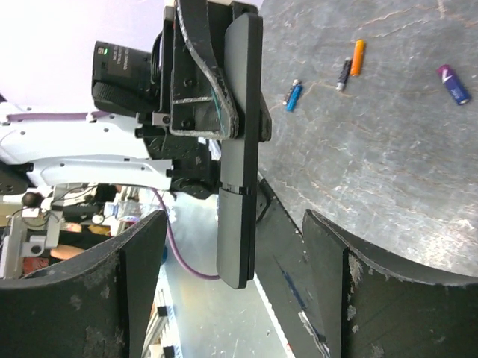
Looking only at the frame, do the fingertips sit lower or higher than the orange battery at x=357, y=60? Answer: Lower.
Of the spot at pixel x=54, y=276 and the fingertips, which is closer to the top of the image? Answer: The fingertips.
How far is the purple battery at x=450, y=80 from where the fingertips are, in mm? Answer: Approx. 254mm.
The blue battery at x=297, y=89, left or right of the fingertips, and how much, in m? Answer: 0.099m to the right.
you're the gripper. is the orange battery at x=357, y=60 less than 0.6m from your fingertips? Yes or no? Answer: Yes.
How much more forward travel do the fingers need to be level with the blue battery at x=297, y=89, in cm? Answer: Approx. 31.3cm.
